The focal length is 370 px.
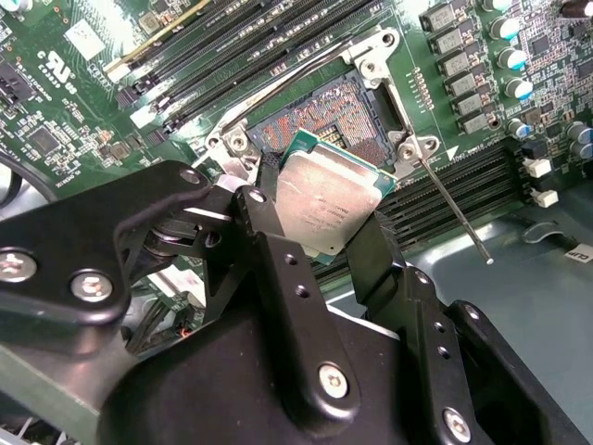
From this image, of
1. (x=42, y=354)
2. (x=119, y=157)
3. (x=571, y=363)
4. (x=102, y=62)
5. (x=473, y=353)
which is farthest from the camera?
(x=119, y=157)

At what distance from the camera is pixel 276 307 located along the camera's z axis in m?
0.077

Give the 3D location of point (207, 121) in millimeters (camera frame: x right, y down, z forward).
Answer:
(-43, -47, 178)

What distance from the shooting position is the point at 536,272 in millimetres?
180

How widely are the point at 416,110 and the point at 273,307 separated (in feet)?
0.451

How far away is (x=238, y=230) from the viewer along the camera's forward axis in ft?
0.366

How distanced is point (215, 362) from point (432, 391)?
4.4 cm

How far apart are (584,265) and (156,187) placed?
189 mm

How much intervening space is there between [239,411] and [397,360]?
4.5 centimetres

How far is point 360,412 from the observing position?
0.069m

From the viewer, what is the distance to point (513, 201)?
20.3 centimetres

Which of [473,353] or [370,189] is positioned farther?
[370,189]

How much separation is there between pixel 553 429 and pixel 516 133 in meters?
0.139

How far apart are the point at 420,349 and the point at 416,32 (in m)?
0.135

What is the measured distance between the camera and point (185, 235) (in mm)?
113

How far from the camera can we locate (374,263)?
5.31 inches

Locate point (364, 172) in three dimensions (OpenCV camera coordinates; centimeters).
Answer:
(2.7, -1.8, 14.3)

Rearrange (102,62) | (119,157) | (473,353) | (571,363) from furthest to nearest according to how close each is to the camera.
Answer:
1. (119,157)
2. (102,62)
3. (571,363)
4. (473,353)

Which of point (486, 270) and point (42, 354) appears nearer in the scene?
point (42, 354)

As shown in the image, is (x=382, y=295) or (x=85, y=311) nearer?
(x=85, y=311)

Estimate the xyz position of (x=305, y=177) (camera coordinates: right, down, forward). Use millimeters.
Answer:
(4, -16, 144)

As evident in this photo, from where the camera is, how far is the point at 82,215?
78 mm

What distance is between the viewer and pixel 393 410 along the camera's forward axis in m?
0.074
